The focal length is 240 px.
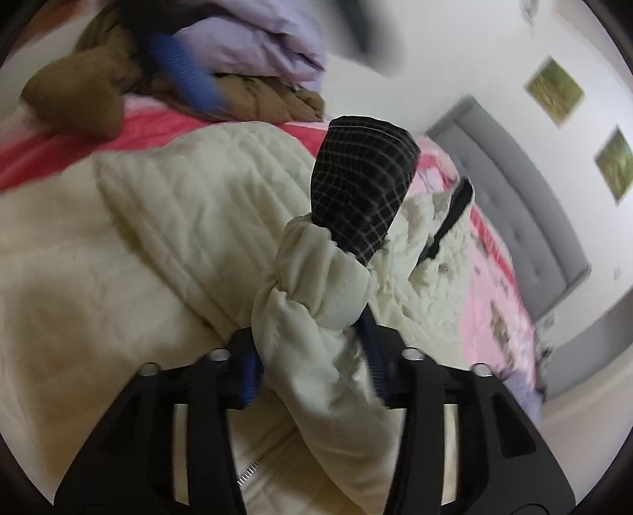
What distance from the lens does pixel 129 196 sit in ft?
0.393

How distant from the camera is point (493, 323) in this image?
0.521m

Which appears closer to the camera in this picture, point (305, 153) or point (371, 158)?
point (371, 158)

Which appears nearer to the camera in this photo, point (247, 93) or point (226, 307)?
point (226, 307)

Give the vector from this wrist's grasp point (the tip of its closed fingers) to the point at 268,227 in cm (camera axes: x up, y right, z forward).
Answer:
(5.3, -3.5, 4.3)

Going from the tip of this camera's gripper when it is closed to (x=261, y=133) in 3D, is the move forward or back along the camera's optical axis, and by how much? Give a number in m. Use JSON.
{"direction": "forward", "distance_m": 0.083}

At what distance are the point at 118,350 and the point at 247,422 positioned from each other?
0.083m

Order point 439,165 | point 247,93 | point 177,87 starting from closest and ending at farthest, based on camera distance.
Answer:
point 177,87 → point 247,93 → point 439,165

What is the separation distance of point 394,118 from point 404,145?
128.7 cm

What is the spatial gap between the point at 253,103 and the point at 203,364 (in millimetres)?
367

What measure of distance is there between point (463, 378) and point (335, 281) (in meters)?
0.061

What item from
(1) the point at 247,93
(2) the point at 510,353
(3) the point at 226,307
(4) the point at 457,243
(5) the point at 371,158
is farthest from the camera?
(2) the point at 510,353

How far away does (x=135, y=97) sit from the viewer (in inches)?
8.98

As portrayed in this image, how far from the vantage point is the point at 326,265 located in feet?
0.298

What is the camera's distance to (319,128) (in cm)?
50.7

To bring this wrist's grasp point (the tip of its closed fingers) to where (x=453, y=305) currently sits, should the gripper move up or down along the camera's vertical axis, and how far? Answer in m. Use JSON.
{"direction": "down", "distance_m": 0.050}

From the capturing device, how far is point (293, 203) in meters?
0.192

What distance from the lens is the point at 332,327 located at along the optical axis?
0.095m

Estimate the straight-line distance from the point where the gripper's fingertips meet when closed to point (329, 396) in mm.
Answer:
48

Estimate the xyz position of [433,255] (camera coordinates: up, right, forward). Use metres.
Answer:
(-0.009, 0.184, 0.349)

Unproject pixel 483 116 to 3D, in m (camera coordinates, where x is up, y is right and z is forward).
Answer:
(0.934, 1.170, 1.206)

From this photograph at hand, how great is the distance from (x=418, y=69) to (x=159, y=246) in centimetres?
121.2

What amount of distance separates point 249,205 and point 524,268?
1710 millimetres

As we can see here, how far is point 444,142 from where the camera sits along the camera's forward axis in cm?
139.3

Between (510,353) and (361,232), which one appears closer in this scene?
(361,232)

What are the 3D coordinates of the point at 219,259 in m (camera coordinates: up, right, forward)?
(-0.006, -0.061, 0.145)

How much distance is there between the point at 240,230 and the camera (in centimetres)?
15.9
